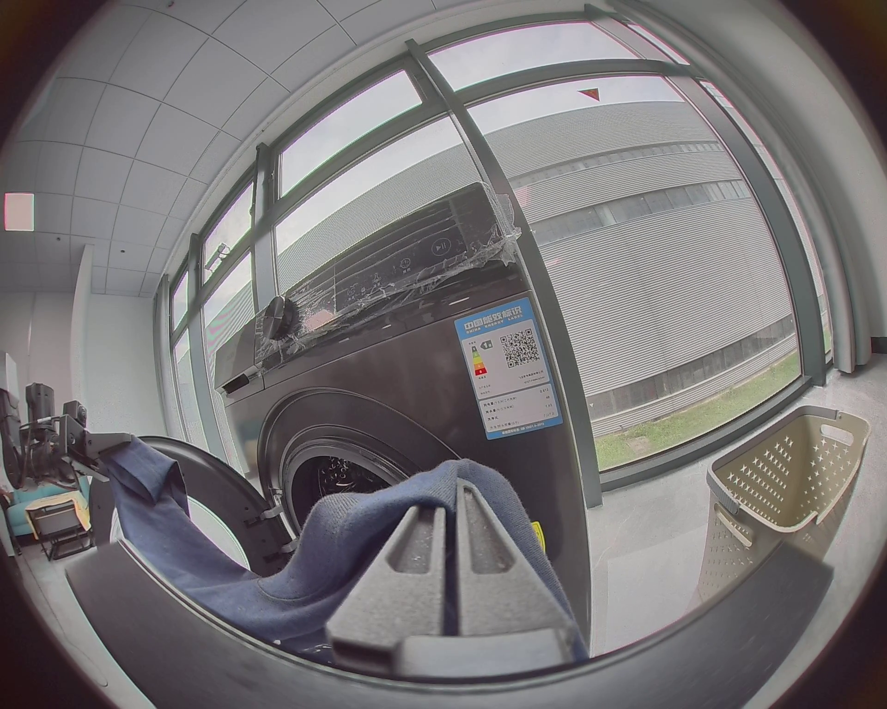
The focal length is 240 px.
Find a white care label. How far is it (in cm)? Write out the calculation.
Pixel: (509, 373)
Endpoints: (491, 308), (526, 431)
Size in the image = √((526 − 491)² + (431 − 308)²) = 128 px
Actual size ≈ 10.9 cm
Depth = focal length × actual size ÷ size in the image = 240 × 10.9 ÷ 128 = 20.4 cm
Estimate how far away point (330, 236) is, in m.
1.219
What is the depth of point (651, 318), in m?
0.762
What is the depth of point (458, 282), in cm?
20.4
